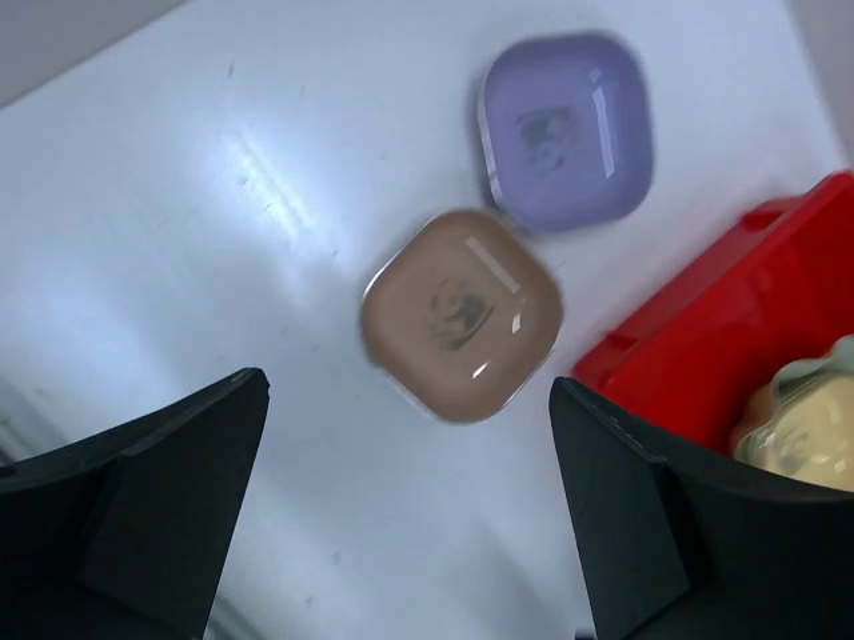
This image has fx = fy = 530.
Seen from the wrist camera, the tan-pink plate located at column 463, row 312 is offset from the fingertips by 3 centimeters to the right.
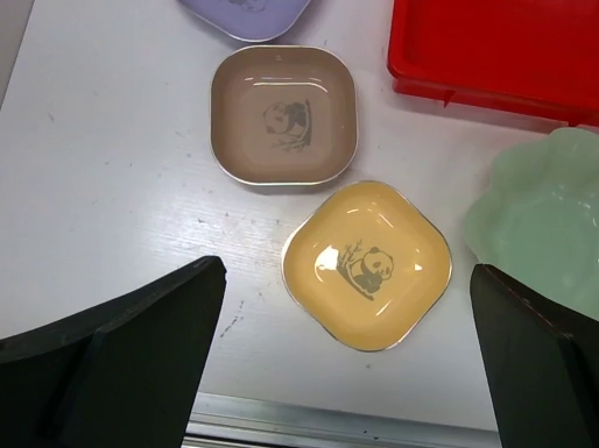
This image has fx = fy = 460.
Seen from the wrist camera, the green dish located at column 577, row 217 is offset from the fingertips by 24 centimeters to the right.
